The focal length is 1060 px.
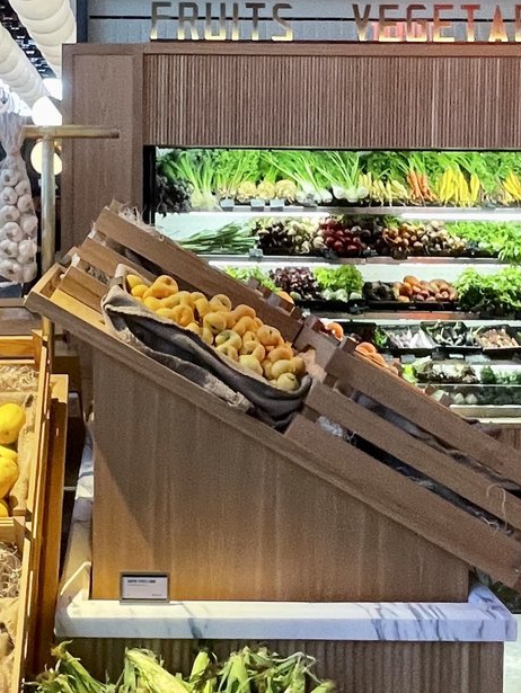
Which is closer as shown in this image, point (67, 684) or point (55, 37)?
point (67, 684)

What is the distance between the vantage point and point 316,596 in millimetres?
2516

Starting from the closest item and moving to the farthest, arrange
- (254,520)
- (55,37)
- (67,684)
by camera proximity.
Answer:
(67,684)
(254,520)
(55,37)

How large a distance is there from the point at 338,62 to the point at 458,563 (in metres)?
3.16

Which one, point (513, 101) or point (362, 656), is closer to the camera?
point (362, 656)

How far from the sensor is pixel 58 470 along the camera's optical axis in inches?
109

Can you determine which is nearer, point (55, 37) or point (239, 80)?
point (239, 80)

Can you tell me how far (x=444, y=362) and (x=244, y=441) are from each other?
3313 mm

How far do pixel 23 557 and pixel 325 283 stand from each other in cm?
345

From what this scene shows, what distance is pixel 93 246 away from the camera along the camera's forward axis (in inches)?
111

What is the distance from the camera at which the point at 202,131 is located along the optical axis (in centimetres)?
510

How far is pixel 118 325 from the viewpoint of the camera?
7.87 feet

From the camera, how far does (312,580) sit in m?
2.51

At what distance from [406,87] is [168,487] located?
3.25 meters

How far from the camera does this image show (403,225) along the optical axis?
5612 mm

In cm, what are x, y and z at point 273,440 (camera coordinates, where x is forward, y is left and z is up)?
(241, -3, -20)

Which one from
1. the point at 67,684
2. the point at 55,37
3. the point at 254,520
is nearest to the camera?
the point at 67,684

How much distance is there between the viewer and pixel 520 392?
214 inches

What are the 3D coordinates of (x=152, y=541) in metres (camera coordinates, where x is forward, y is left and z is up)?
(2.48, 0.25, -0.44)

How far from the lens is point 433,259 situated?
219 inches

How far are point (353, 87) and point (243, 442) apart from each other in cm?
312

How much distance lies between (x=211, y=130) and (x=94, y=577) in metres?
3.07

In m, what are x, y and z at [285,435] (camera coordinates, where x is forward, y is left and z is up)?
(2.40, -0.05, -0.19)
